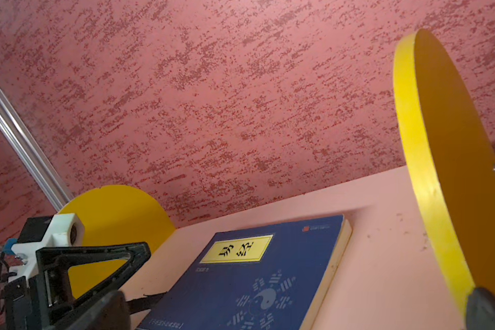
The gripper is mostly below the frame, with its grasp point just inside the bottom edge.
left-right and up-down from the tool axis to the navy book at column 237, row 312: Left 4.5 cm, then down 16.7 cm.
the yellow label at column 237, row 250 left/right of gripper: Left.
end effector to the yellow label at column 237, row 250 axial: 20.6 cm.
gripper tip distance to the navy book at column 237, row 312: 21.1 cm.
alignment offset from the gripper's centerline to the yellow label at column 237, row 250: Left 5.9 cm, then down 19.4 cm.
